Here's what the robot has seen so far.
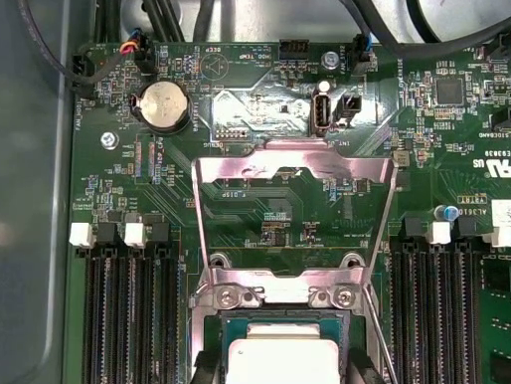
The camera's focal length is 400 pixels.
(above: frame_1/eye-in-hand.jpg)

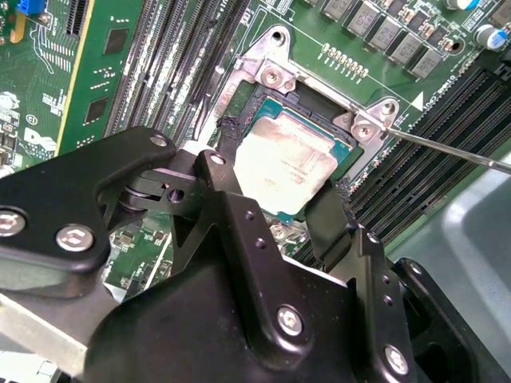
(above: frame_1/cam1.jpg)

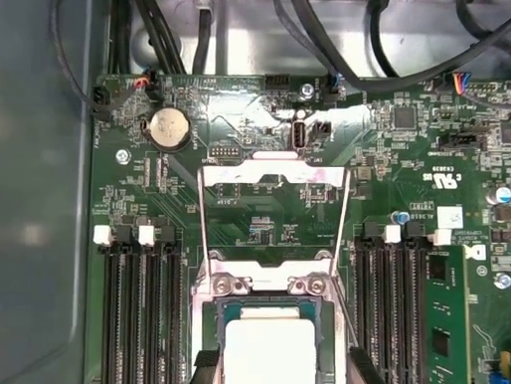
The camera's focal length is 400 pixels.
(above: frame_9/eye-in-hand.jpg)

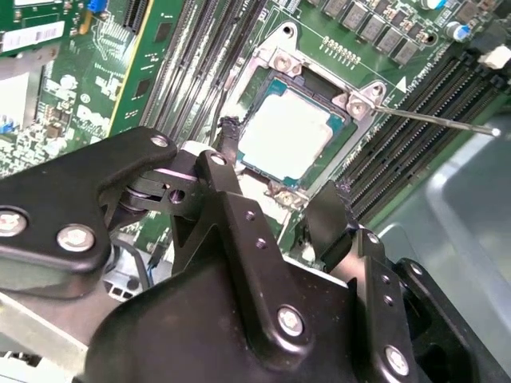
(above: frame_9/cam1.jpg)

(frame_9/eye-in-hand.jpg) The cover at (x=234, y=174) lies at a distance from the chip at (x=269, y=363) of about 9 centimetres.
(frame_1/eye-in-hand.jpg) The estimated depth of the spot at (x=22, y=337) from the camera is 14 centimetres.
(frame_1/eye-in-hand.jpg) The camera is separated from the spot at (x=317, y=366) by 15 centimetres.
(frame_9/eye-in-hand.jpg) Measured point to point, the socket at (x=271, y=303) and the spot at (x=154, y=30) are 16 centimetres apart.
